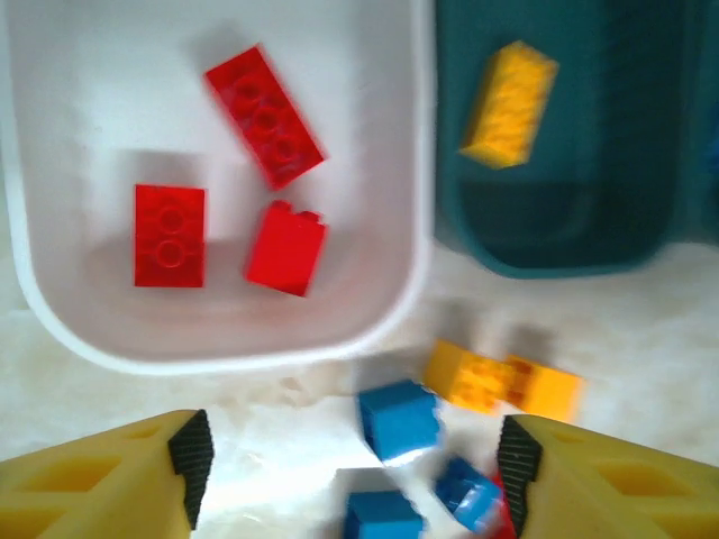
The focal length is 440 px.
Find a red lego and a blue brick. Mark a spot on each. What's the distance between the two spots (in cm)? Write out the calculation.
Red lego: pixel (251, 94), depth ≈ 21.3 cm
Blue brick: pixel (400, 423), depth ≈ 24.7 cm
Difference in the image plane ≈ 18.7 cm
Depth difference = 24.7 - 21.3 = 3.4 cm
Distance = sqrt(difference in the image plane^2 + depth difference^2) = sqrt(18.7^2 + 3.4^2) = 19.0 cm
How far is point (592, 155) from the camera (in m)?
0.30
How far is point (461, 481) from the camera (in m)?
0.28
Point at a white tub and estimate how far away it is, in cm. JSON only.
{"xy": [108, 109], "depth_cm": 21.3}
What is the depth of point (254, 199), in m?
0.24
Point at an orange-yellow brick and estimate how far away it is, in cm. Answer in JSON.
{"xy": [520, 78], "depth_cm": 26.0}
